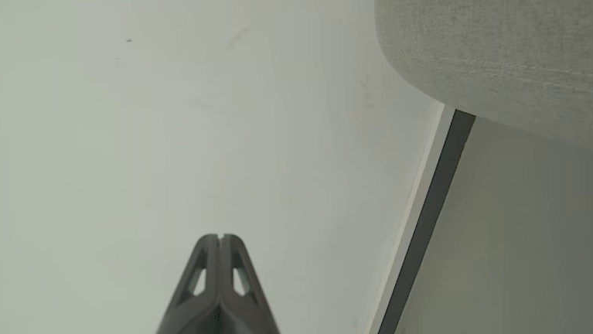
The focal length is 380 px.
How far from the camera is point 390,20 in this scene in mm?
360

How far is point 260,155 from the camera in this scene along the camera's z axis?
0.662 meters

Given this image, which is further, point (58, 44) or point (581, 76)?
point (58, 44)

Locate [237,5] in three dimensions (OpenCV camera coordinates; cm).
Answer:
(-9.0, -23.8, 58.8)

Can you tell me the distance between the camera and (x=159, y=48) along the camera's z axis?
576 millimetres

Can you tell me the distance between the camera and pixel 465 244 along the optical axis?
0.736 metres

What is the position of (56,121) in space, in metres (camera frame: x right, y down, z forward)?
(-0.388, -0.078, 0.565)

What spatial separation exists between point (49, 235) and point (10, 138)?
0.608ft

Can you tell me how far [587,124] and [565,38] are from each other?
1.95 inches

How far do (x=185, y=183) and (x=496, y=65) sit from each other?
1.669 ft

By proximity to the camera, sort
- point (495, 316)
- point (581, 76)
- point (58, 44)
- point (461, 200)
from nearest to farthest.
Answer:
1. point (581, 76)
2. point (58, 44)
3. point (495, 316)
4. point (461, 200)

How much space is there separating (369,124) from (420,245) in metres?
0.276

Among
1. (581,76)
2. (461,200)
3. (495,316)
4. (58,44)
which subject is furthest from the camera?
(461,200)

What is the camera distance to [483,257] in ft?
2.252

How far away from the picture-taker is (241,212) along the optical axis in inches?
27.02

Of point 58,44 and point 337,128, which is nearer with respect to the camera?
point 58,44

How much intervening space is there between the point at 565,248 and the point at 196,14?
2.003 feet

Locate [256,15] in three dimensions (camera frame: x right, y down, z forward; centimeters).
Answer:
(-6.3, -22.6, 59.8)

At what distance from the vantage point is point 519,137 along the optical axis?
2.146 ft

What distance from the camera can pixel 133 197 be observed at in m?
0.631

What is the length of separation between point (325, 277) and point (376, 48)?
0.431 metres

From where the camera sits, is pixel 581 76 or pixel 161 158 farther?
pixel 161 158

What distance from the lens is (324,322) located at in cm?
80.6
